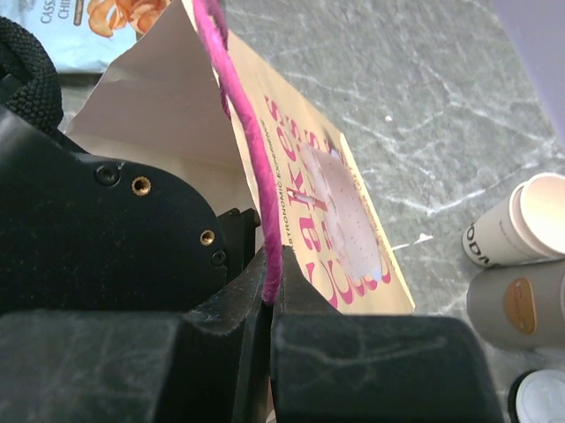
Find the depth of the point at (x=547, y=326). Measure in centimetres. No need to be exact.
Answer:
33 cm
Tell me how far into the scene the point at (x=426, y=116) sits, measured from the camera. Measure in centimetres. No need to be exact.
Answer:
51 cm
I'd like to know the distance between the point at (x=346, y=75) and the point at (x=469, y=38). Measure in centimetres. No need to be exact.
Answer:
24 cm
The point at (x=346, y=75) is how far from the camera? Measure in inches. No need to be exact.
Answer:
20 in
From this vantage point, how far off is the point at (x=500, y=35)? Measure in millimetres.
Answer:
580 mm
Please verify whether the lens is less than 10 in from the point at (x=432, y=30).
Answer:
no
